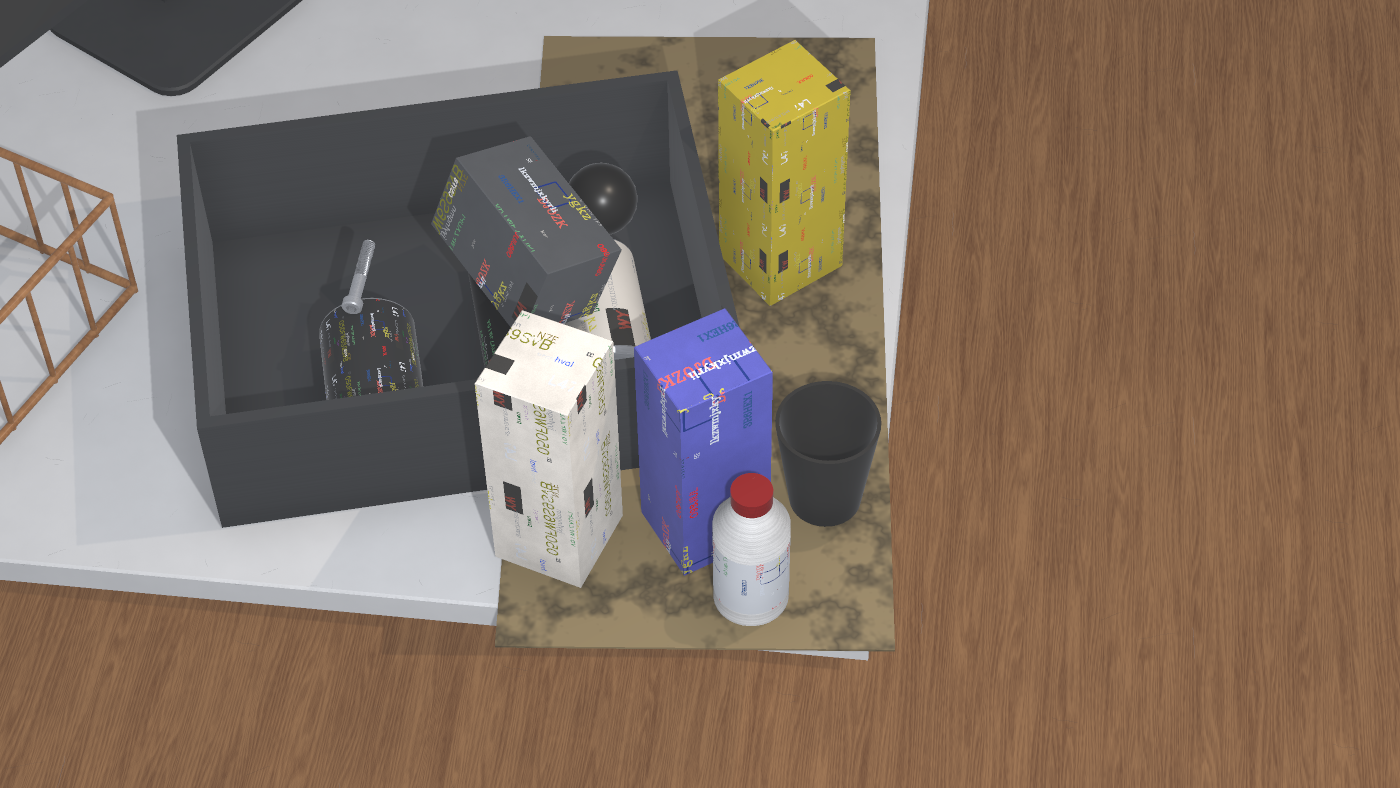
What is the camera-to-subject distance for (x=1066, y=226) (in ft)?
10.705

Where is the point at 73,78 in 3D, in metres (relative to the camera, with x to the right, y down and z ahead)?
(-0.544, -0.274, 2.302)

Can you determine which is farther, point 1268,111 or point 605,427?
point 1268,111

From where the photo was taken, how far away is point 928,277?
3.212 meters

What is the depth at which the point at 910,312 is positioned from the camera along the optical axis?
10.425 feet

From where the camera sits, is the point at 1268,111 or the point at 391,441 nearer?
the point at 391,441

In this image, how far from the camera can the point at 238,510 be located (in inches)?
77.94

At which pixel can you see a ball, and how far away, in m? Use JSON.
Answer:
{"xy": [606, 194], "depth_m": 2.040}

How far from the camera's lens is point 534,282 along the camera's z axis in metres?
1.947

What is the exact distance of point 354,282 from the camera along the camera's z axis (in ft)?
6.650

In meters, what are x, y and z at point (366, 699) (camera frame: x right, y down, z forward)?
(-0.357, 0.327, 2.840)

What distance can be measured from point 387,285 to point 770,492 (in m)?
0.448

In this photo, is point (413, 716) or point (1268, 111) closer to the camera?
point (413, 716)

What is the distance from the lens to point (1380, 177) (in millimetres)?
3310

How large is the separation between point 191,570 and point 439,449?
8.10 inches

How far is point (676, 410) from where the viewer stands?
181.5cm

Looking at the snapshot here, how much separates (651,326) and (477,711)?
2.766 ft

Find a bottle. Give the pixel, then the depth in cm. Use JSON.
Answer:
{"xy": [751, 553], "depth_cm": 186.2}

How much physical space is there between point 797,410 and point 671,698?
3.064 feet
